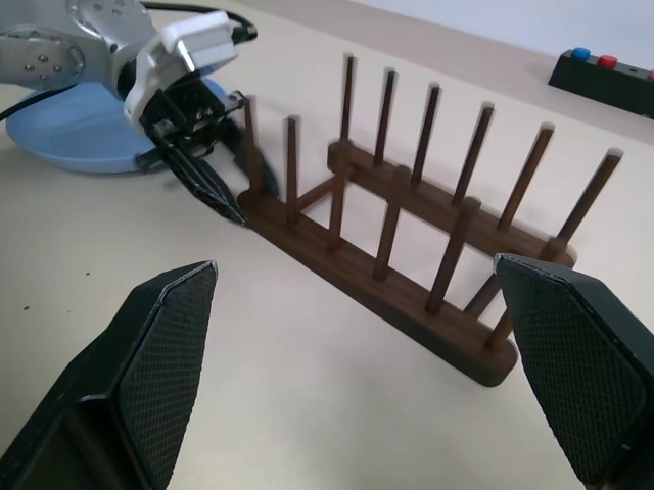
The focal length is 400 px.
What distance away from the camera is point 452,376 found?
0.229m

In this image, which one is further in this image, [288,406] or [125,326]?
[288,406]

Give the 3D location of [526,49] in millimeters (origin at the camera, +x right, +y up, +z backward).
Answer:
(335, 318, -655)

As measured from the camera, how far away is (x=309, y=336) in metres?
0.242

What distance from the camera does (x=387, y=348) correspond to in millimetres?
240

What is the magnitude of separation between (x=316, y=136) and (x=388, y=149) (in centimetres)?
7.4

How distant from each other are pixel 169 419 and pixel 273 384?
154 millimetres

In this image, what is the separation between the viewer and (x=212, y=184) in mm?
296

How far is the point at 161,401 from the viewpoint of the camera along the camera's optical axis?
69mm

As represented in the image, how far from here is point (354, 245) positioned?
28.0cm

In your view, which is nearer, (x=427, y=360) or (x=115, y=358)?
(x=115, y=358)

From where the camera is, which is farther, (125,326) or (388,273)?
(388,273)

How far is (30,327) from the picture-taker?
0.777 ft

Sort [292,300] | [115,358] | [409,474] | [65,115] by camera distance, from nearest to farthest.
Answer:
1. [115,358]
2. [409,474]
3. [292,300]
4. [65,115]

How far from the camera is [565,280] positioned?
77 millimetres

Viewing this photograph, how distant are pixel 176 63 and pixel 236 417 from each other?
0.214 m

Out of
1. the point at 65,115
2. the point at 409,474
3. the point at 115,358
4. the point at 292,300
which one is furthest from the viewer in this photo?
the point at 65,115

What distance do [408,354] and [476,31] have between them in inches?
25.87

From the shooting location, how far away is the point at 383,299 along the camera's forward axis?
0.248 m

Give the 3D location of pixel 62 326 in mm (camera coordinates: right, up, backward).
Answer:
(-154, -49, -238)

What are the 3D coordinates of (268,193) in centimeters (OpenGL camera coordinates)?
(-4.1, 3.9, -31.5)

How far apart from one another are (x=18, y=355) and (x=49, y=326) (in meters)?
0.021
